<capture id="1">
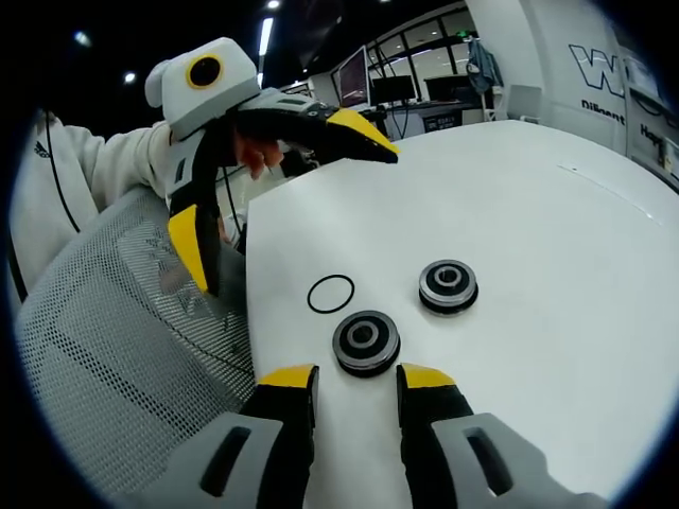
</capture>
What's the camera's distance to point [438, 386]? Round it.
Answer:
7 cm.
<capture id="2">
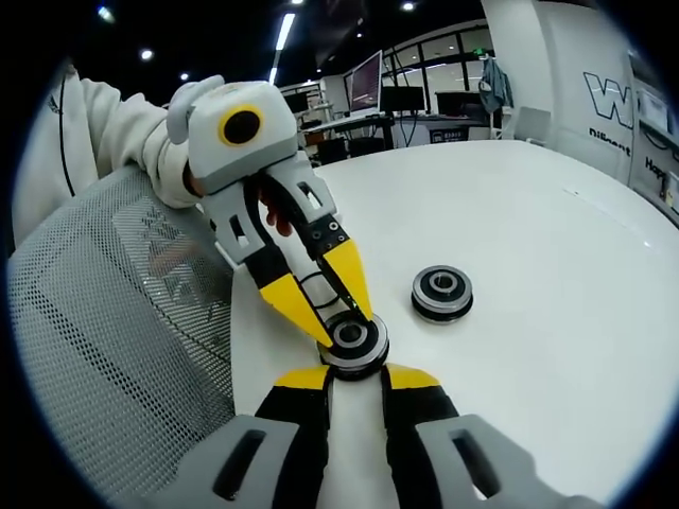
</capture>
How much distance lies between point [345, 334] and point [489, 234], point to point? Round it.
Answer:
19 cm.
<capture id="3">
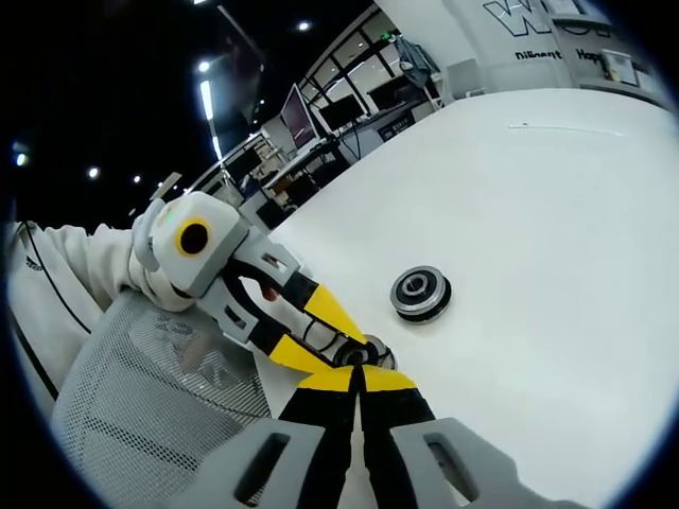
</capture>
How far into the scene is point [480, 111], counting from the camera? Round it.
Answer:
48 cm.
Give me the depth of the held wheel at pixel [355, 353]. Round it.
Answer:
14 cm.
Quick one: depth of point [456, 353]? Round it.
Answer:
12 cm.
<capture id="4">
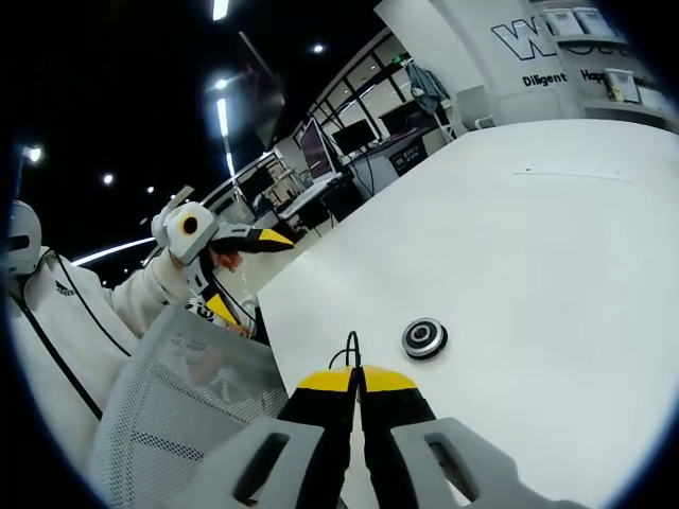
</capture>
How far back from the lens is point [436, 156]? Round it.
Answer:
78 cm.
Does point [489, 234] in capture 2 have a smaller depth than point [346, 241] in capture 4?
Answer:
Yes.
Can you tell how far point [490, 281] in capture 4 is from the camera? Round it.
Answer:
22 cm.
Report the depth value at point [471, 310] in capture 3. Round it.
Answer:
13 cm.
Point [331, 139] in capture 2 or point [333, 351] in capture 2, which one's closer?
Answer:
Point [333, 351] in capture 2.
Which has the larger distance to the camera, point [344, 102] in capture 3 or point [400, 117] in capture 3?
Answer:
Point [344, 102] in capture 3.
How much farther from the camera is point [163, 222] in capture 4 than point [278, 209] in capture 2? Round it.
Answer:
5 cm.
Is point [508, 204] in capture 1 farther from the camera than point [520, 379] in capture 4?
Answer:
Yes.
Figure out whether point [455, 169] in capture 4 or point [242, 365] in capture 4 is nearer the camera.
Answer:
Point [242, 365] in capture 4.
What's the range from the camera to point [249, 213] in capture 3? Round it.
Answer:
353 cm.
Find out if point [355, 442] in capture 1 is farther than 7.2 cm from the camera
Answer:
Yes.
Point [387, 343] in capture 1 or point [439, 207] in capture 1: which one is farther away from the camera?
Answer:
Point [439, 207] in capture 1.
